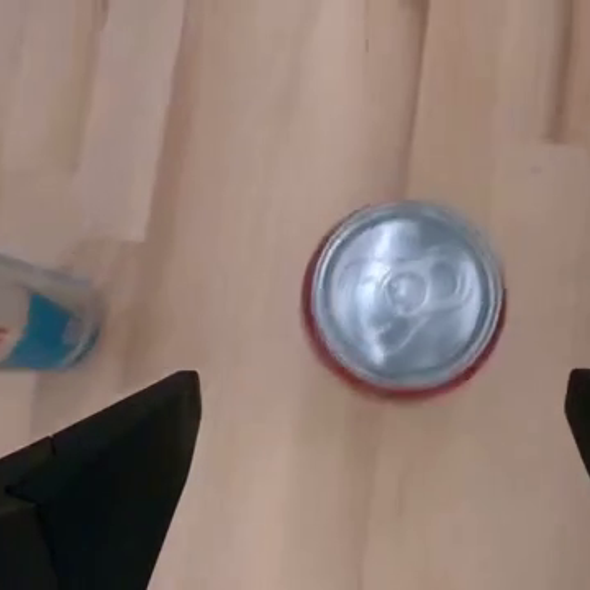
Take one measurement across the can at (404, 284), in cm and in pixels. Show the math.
Actual span ≈ 5.7 cm
Edge pixels: (404, 202), (404, 395)
Span in the image = 395 - 202 = 193 px
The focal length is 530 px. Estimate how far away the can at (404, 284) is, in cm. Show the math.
Distance from the camera = focal length · actual span / span in the image = 530 · 5.7 / 193 = 15.7 cm
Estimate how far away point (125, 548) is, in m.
0.075
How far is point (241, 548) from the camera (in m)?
0.264
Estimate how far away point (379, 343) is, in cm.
15.2
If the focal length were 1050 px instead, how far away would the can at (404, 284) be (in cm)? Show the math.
Distance from the camera = focal length · actual span / span in the image = 1050 · 5.7 / 193 = 31.0 cm
